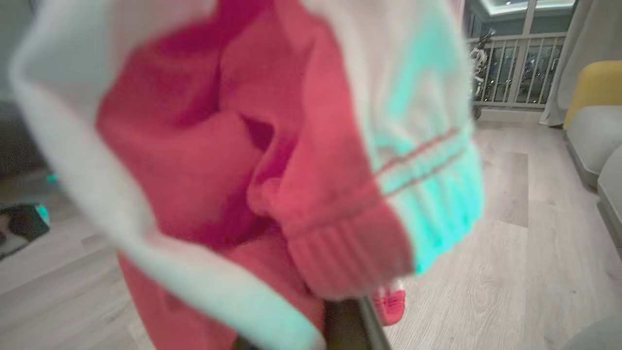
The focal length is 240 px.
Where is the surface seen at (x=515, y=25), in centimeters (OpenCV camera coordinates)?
(246.3, -181.1, 282.6)

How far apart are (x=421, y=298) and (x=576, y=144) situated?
1.870 meters

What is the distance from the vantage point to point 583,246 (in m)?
0.894

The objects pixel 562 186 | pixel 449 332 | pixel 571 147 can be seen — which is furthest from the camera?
pixel 571 147

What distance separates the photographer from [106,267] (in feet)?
3.145

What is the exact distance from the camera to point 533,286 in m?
0.751

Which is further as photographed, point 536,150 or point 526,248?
point 536,150

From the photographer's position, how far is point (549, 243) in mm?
925

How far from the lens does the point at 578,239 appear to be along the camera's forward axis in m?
0.931

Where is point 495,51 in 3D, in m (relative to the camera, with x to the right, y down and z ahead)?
(2.324, -1.557, 2.982)

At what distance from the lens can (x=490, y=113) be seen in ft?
10.094

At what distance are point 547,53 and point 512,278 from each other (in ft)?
10.880

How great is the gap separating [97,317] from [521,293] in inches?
52.18

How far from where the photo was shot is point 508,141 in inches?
86.23

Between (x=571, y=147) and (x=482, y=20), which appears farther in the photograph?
(x=482, y=20)

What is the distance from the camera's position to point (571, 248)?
2.928ft

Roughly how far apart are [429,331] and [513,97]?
3.551 m

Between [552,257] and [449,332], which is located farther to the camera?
[552,257]

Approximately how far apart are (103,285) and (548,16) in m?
4.472

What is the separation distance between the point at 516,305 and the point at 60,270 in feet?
5.436

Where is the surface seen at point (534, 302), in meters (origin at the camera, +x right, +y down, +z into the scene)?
(0.661, 0.374, 0.697)

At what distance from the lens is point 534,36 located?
2.712 metres

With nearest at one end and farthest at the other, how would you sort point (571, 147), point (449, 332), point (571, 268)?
point (449, 332) < point (571, 268) < point (571, 147)
